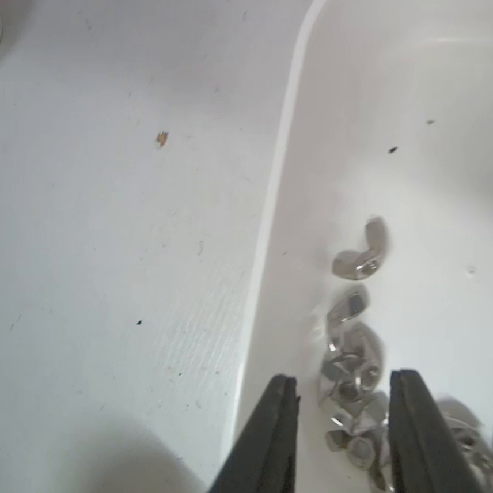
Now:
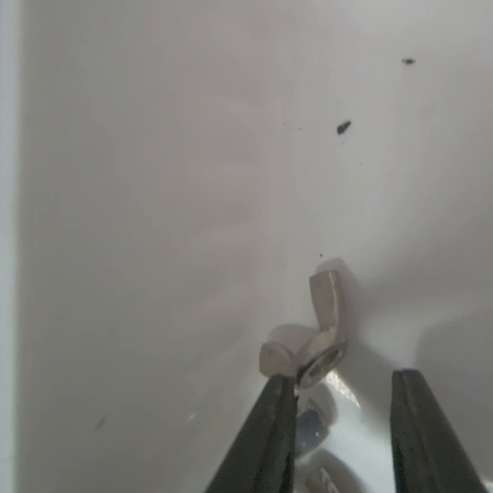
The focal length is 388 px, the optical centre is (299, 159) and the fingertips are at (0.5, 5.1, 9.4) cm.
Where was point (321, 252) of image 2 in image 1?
[372, 212]
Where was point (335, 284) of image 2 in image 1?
[380, 229]
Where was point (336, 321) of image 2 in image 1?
[377, 247]
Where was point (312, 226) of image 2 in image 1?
[369, 198]
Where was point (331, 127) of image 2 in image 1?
[386, 148]
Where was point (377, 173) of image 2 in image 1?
[407, 175]
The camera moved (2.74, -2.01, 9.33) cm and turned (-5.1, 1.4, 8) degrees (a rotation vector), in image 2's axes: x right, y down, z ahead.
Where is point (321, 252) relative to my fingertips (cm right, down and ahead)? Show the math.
Match in image 1: (372, 212)
Lens distortion: small
Without the rotation = (372, 212) rotated by (5.1, -1.4, -8) degrees = (366, 167)
Parallax in y = 167 - 252 = -85 px
Pixels from centre = 167 - 159 = 8 px
Depth = (focal length * move down - pixels from centre * move ahead) / parallax = (388 * (-2.01) - 8 * 9.33) / (-85) = (-779.88 - 74.64) / (-85) = -854.52 / (-85) = 10.1 cm
Right of the camera = (x - centre x) * depth / focal length = (321 - 299) * 10.1 / 388 = 0.6 cm
Down from the camera = (y - centre y) * depth / focal length = (252 - 159) * 10.1 / 388 = 2.4 cm
From the fingertips = (right, down, depth) - fingertips = (0.6, 2.4, 10.1) - (0.5, 5.1, 9.4) = (0.1, -2.7, 0.7) cm
Is that point where the fingertips would close? no
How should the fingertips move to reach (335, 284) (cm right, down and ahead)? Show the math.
Match in image 1: (380, 229)
Lens distortion: small
Without the rotation = (380, 229) rotated by (5.1, -1.4, -8) degrees = (376, 183)
Parallax in y = 183 - 284 = -101 px
Pixels from centre = 183 - 159 = 24 px
Depth = (focal length * move down - pixels from centre * move ahead) / parallax = (388 * (-2.01) - 24 * 9.33) / (-101) = (-779.88 - 223.92) / (-101) = -1003.8 / (-101) = 9.9 cm
Right of the camera: about 0.9 cm
Down from the camera: about 3.0 cm
From the fingertips = (right, down, depth) - fingertips = (0.9, 3.0, 9.9) - (0.5, 5.1, 9.4) = (0.4, -2.1, 0.5) cm
Is that point where the fingertips would close? maybe
